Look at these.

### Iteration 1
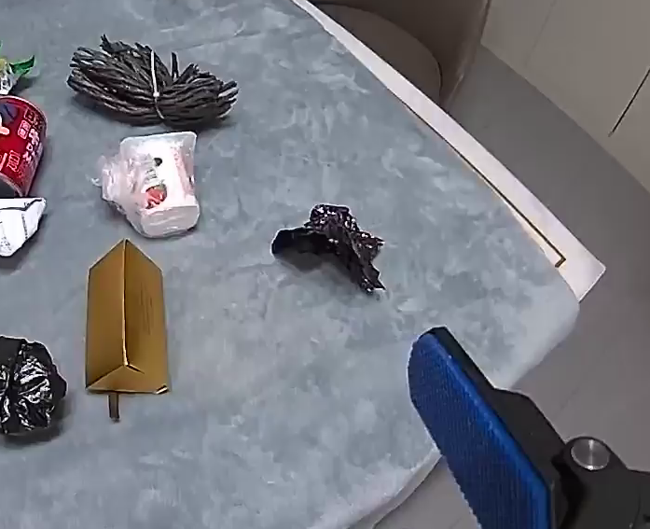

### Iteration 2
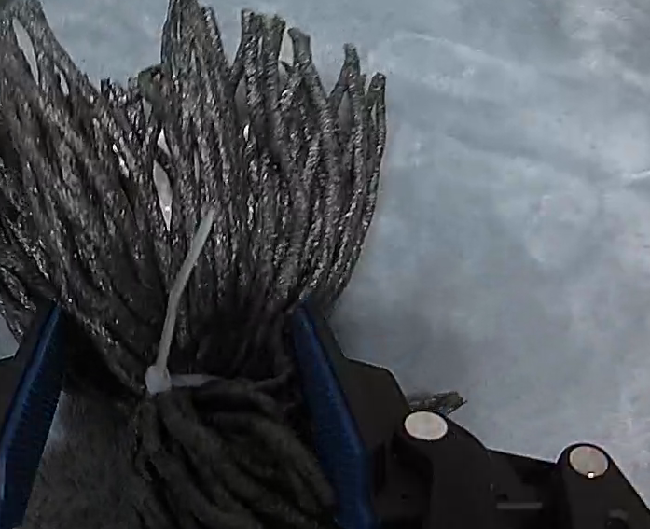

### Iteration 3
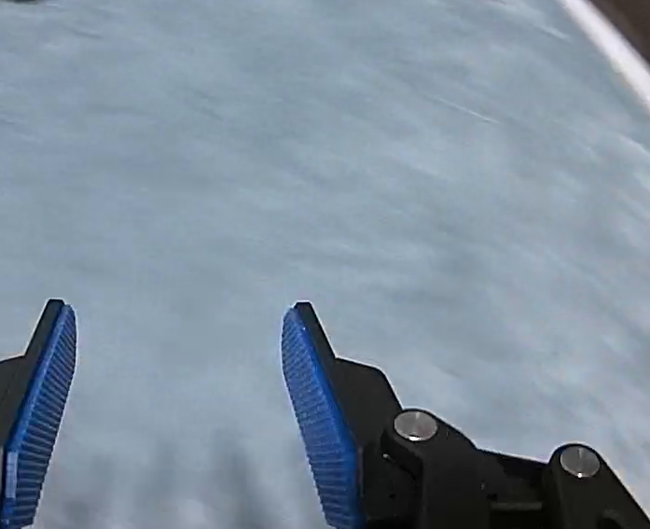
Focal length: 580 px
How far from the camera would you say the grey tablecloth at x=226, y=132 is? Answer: 314 millimeters
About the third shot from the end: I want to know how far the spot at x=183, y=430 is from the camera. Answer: 366 millimeters
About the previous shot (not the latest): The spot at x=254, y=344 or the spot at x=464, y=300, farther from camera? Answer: the spot at x=464, y=300
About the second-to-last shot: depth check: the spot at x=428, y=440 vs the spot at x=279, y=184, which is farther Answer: the spot at x=279, y=184
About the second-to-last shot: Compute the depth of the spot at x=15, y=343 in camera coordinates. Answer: 127 millimeters
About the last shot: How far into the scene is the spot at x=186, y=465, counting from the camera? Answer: 224 millimeters
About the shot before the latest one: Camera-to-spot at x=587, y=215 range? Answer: 183 millimeters
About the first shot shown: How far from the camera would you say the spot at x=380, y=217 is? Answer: 515 millimeters
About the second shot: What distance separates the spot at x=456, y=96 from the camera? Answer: 188 millimeters
